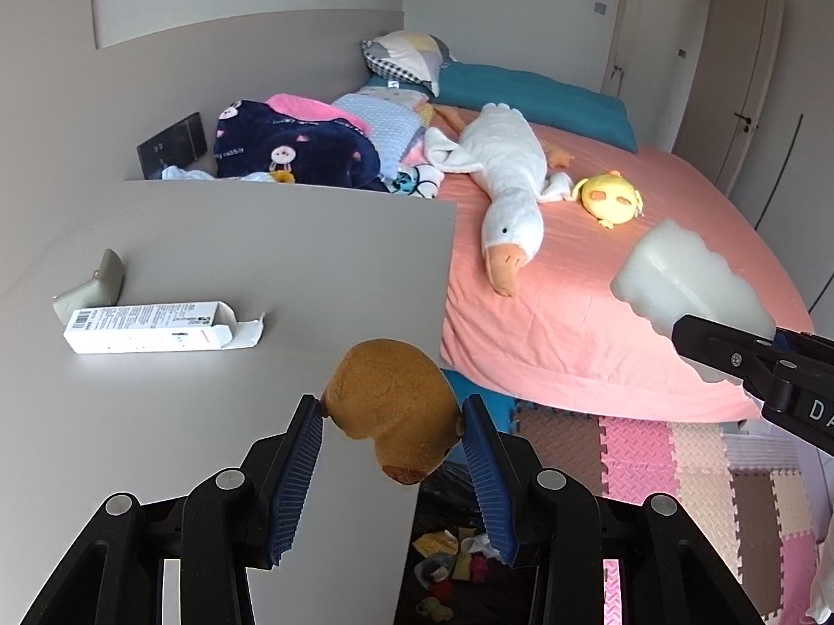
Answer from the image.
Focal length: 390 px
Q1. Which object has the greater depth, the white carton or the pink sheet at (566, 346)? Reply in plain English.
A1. In terms of distance to the camera, between the white carton and the pink sheet at (566, 346) the larger belongs to the pink sheet.

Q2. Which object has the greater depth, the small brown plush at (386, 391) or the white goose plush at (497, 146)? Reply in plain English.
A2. In terms of distance to the camera, between the small brown plush at (386, 391) and the white goose plush at (497, 146) the larger belongs to the white goose plush.

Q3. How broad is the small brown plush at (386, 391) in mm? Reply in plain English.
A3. The small brown plush at (386, 391) measures 30 millimetres across.

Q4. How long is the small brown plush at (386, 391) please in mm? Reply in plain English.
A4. The physical length of the small brown plush at (386, 391) comes to roughly 43 millimetres.

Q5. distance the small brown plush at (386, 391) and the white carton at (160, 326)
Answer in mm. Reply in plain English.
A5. Between the small brown plush at (386, 391) and the white carton at (160, 326), the distance is 203 millimetres.

